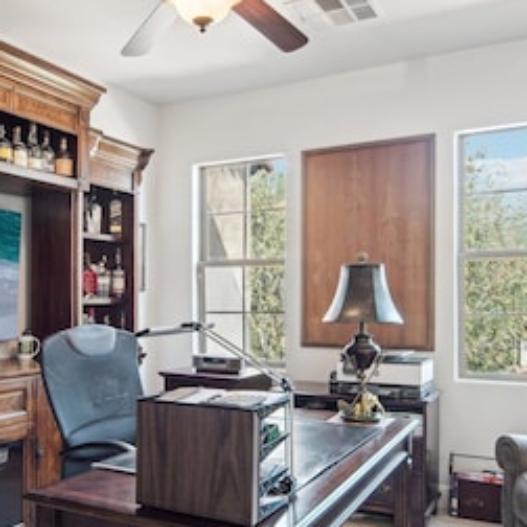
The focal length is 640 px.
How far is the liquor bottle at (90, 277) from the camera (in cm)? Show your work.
Opposite edges: (89, 252), (89, 297)
True span ~ 28.6 cm
Apparent span = 297 - 252 = 45 px
Depth = focal length * true span / apparent span = 640 * 28.6 / 45 = 406.8 cm
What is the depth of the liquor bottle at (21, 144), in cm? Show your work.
Opposite edges: (19, 126), (21, 166)
True span ~ 20.3 cm
Apparent span = sqrt((21 - 19)**2 + (166 - 126)**2) = 40 px
Depth = focal length * true span / apparent span = 640 * 20.3 / 40 = 324.8 cm
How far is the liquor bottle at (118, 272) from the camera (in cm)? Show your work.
Opposite edges: (118, 251), (118, 298)
True span ~ 31.0 cm
Apparent span = 298 - 251 = 47 px
Depth = focal length * true span / apparent span = 640 * 31.0 / 47 = 422.1 cm
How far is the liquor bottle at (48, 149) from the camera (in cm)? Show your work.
Opposite edges: (48, 130), (47, 172)
True span ~ 22.3 cm
Apparent span = sqrt((48 - 47)**2 + (172 - 130)**2) = 42 px
Depth = focal length * true span / apparent span = 640 * 22.3 / 42 = 339.8 cm
